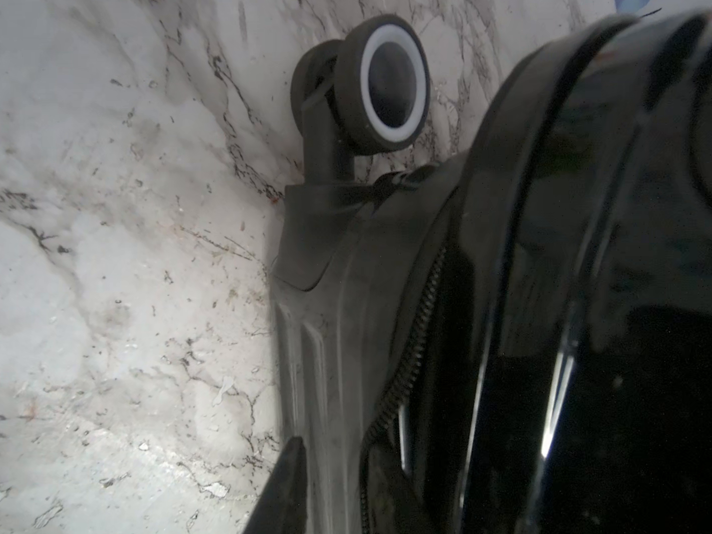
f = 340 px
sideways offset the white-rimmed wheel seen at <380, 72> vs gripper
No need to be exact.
Right: 2 centimeters.
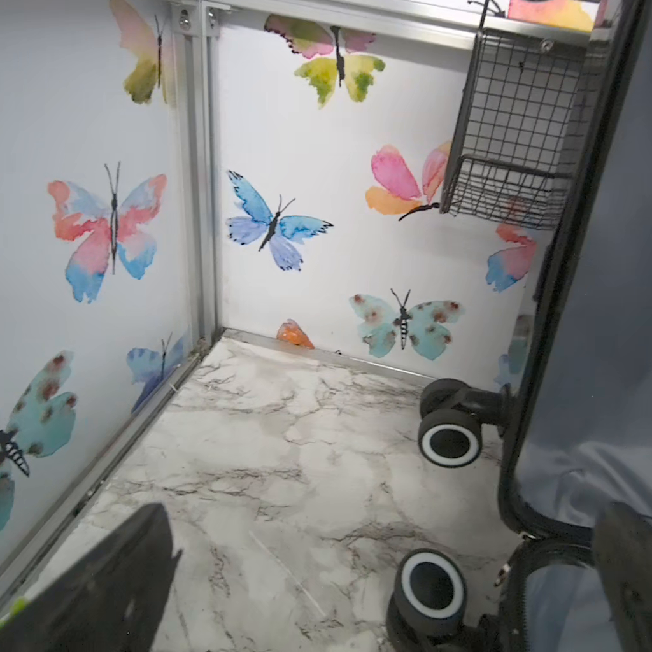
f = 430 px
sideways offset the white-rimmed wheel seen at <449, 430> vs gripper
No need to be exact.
Right: 6 centimeters.
